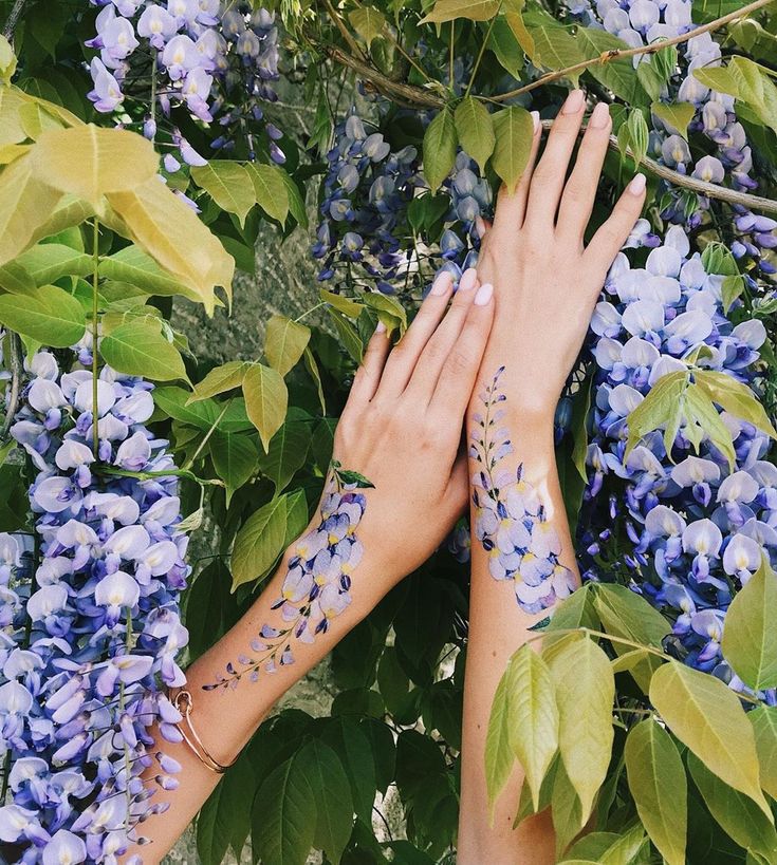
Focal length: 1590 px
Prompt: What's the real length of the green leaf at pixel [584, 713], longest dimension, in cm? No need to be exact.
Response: 8cm.

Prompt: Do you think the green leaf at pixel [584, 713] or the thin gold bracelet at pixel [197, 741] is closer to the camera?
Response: The green leaf.

